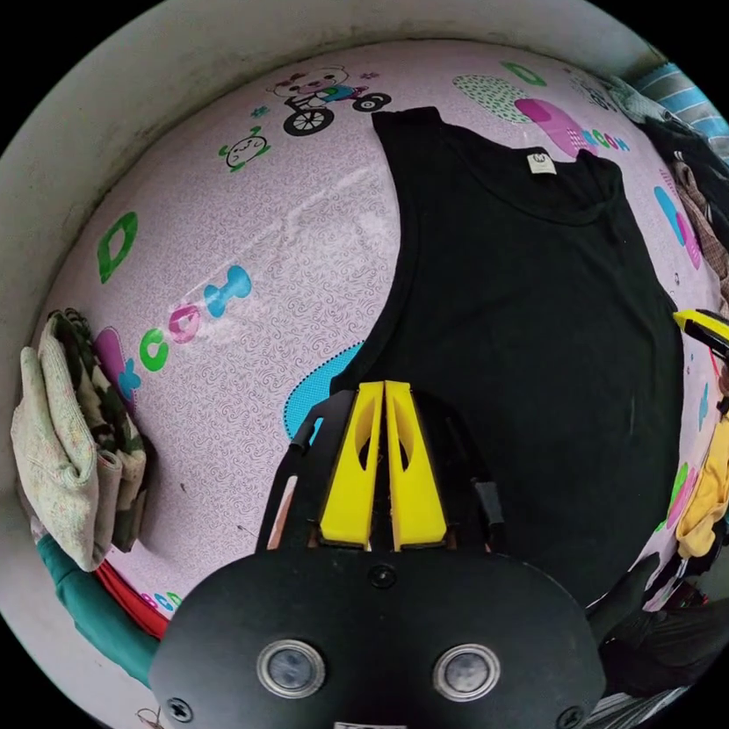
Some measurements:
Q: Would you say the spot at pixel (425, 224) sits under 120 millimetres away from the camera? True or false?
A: false
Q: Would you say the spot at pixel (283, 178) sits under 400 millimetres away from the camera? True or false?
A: true
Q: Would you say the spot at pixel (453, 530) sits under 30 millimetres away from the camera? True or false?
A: false
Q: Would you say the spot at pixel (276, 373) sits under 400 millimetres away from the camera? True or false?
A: true
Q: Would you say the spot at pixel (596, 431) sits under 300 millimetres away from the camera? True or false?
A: true
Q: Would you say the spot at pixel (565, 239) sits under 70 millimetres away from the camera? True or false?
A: false
